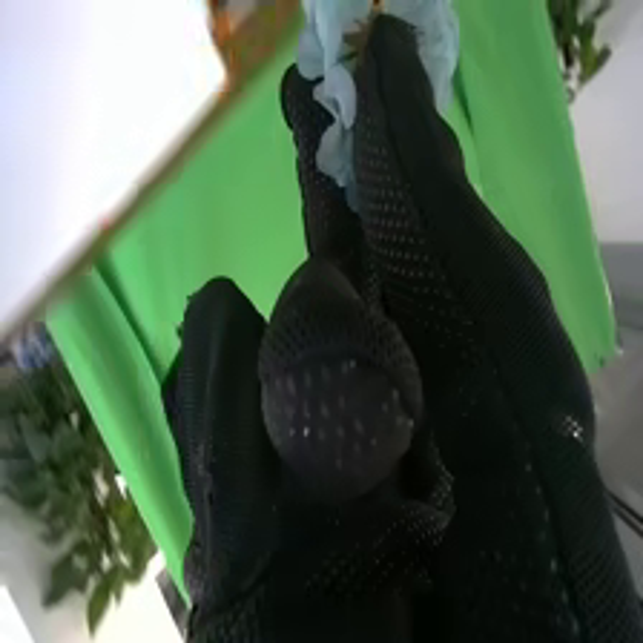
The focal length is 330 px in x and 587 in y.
What's the camera's distance to point (538, 124)? Use centimeters. Return JSON.
=> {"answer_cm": 118.8}
Find the distance between point (521, 53) and point (107, 236). Use centimeters. Return JSON.
=> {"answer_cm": 135.0}
What is the distance between point (526, 38) and point (538, 124), measured point to point? Use centimeters. Return JSON.
=> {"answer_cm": 17.8}
Estimate the camera's range to point (515, 162). Use centimeters. Return JSON.
=> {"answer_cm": 122.9}
Given point (526, 38) and point (107, 236), return the one farther from the camera. Return JSON.
=> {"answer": "point (526, 38)"}
